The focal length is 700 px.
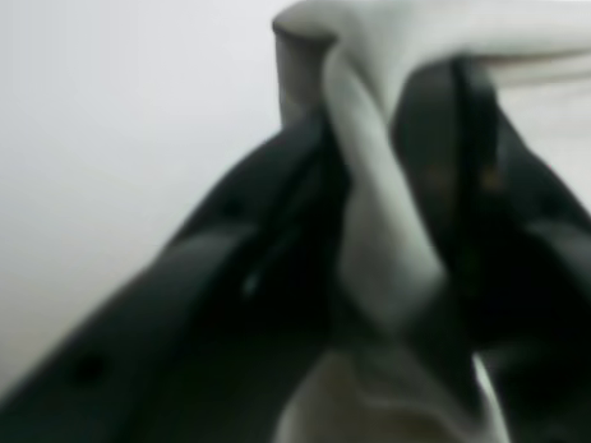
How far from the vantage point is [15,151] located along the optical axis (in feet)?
1.68

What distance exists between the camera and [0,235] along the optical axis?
53.6 cm

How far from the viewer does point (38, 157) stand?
516 millimetres

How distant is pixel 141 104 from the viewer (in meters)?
0.51

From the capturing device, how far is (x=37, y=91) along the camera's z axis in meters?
0.49

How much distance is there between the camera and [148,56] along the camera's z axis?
0.50m

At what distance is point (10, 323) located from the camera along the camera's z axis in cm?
56.6

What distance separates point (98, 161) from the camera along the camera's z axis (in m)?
0.52

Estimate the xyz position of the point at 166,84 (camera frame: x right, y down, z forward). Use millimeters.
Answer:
(-90, -99, 508)

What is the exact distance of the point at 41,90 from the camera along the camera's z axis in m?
0.49
